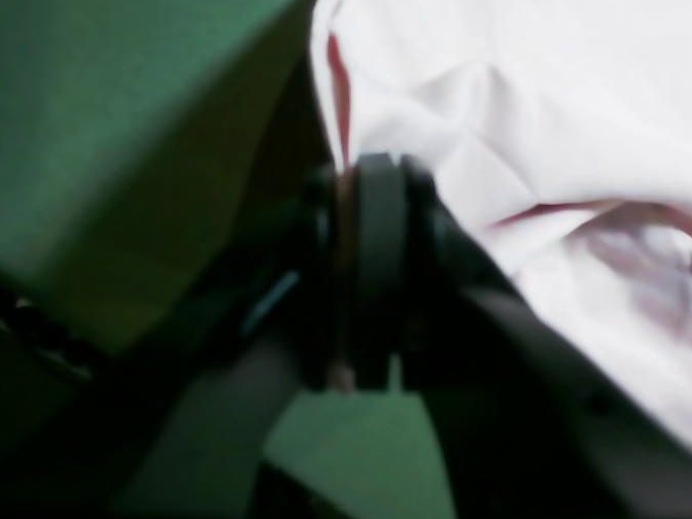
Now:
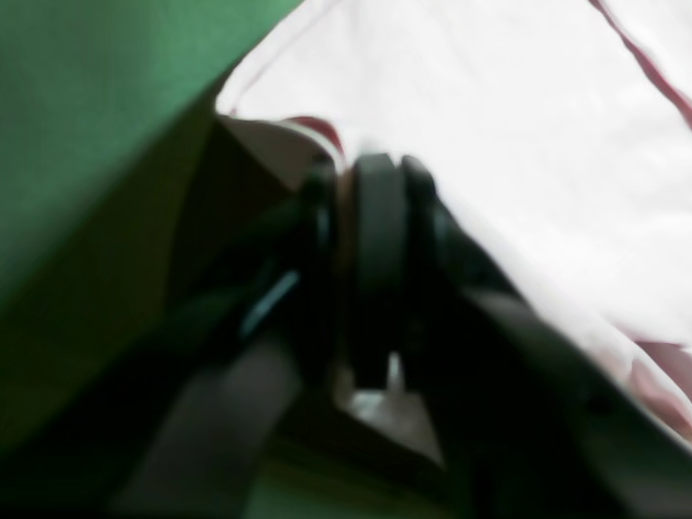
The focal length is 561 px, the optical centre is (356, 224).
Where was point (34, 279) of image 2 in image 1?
[152, 160]
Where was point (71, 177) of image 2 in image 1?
[188, 59]
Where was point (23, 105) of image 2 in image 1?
out of view
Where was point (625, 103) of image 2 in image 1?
out of view
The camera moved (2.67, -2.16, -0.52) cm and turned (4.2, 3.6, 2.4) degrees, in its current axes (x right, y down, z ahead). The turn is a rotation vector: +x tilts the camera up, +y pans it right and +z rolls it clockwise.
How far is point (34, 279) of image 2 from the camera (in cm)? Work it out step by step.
Match in image 1: (152, 160)
Lens distortion: small
Corrected for the turn = (152, 160) rotated by (-4.2, -3.6, -2.4) degrees = (111, 210)
Disparity in x = 111 - 34 = 77 px
Pixels from centre = 111 - 356 = -245 px
Depth = (focal length × move right - pixels from centre × move ahead) / disparity = (561 × 2.67 - (-245) × (-0.52)) / 77 = (1497.87 - 127.4) / 77 = 1370.47 / 77 = 17.8 cm
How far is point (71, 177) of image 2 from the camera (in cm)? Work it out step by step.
Match in image 1: (188, 59)
Lens distortion: small
Corrected for the turn = (188, 59) rotated by (-4.2, -3.6, -2.4) degrees = (146, 108)
Disparity in x = 146 - 71 = 75 px
Pixels from centre = 146 - 356 = -210 px
Depth = (focal length × move right - pixels from centre × move ahead) / disparity = (561 × 2.67 - (-210) × (-0.52)) / 75 = (1497.87 - 109.2) / 75 = 1388.67 / 75 = 18.5 cm
